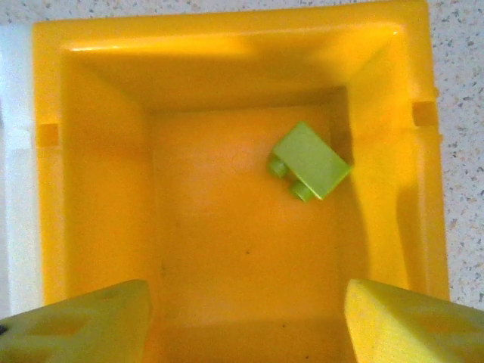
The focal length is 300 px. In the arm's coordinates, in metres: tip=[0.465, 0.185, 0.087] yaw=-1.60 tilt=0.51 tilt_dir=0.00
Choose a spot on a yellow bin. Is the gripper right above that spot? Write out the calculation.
Yellow bin: pixel (54, 189)
Spot straight below the gripper: (249, 254)
Error right in the image ≈ -0.058 m
Error up in the image ≈ 0.033 m
Image right, in the arm's axes = (cos(yaw), sin(yaw)) = (cos(-1.60), sin(-1.60)) = (-0.029, -1.000)
Image up, in the arm's axes = (-sin(yaw), cos(yaw)) = (1.000, -0.029)
Move = error right × image right + error up × image up = -0.058 × (-0.029, -1.000) + 0.033 × (1.000, -0.029) = (0.035, 0.057) m
Target = tip + move = (0.465, 0.185) + (0.035, 0.057) = (0.500, 0.242) m
Length of the move = √(0.035² + 0.057²) = 0.067 m
Lined up (within 0.02 m)? 0.067 ≥ 0.02, so no
